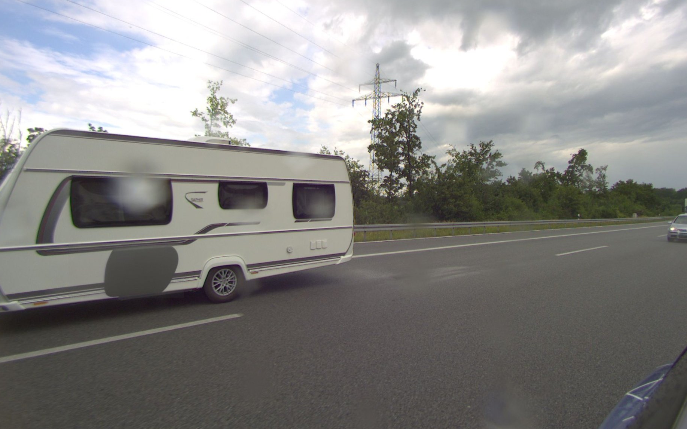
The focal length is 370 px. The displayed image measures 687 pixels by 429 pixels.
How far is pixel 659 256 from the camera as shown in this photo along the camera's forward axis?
12.3 metres

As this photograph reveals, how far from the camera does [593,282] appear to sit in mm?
7721

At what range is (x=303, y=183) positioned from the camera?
22.8 feet

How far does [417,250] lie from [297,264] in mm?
7619

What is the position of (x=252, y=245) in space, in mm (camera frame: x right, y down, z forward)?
(-1552, 505, 6307)

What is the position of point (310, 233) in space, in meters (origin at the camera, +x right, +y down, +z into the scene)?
(-0.63, 0.35, 7.06)

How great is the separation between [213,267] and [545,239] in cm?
1845

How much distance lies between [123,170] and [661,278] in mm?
10758

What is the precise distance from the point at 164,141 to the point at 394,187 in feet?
97.6

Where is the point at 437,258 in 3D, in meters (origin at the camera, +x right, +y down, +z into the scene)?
(2.88, 1.29, 11.39)

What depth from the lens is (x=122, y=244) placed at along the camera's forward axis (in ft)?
16.5

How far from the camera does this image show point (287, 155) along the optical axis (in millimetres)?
6714

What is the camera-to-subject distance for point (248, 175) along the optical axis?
6253 mm

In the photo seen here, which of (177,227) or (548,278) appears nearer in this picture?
(177,227)

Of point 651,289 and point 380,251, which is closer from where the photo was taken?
point 651,289

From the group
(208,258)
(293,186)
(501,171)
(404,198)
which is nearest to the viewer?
(208,258)

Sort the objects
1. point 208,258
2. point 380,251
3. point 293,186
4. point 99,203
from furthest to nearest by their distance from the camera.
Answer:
point 380,251, point 293,186, point 208,258, point 99,203

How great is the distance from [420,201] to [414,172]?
6422 mm

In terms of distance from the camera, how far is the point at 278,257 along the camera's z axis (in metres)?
6.63

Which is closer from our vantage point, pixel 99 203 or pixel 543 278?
pixel 99 203

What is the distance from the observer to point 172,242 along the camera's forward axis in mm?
5466

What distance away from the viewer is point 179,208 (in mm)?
5533

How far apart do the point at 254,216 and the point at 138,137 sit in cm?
208
